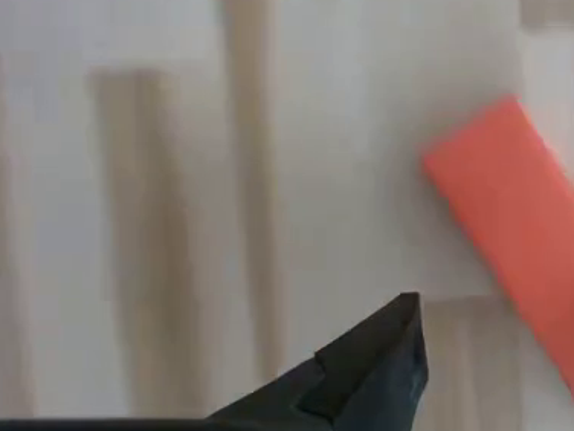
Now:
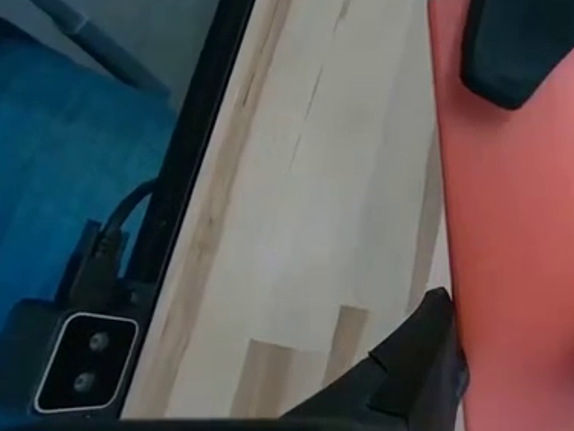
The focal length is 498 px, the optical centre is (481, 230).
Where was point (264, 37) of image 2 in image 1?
out of view
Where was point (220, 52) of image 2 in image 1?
out of view
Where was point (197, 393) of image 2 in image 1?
[42, 195]
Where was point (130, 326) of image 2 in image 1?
out of view
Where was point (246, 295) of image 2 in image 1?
[51, 17]
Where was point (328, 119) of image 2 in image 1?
out of view
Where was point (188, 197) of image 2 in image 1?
out of view
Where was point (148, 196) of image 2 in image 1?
out of view
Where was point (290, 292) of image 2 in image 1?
out of view
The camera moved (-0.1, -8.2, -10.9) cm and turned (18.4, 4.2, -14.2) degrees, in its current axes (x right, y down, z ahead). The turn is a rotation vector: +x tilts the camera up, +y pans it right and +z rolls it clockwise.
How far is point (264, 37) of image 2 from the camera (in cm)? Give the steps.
Same point in image 1: out of view, so can't triangulate
Depth by eye ~ 30.3 cm
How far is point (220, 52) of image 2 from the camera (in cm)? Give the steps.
Same point in image 1: out of view, so can't triangulate
Depth by eye ~ 29.8 cm
